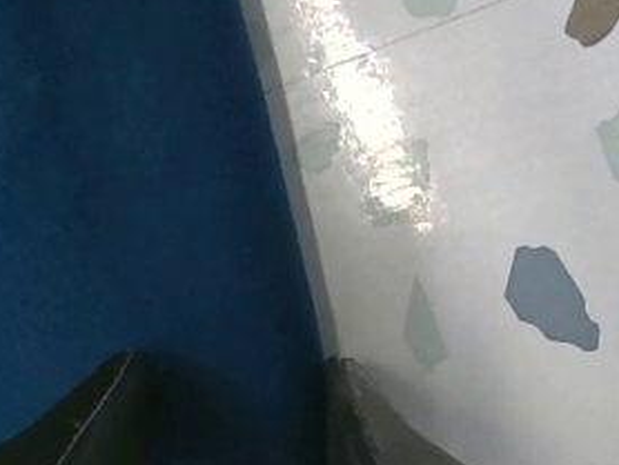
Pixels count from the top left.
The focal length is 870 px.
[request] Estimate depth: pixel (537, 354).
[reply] 14.5 centimeters
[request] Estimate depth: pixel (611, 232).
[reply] 14.0 centimeters
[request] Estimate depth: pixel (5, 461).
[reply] 9.5 centimeters
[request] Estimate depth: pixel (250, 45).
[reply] 15.1 centimeters
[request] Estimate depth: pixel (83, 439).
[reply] 10.1 centimeters
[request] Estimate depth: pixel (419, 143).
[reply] 14.6 centimeters
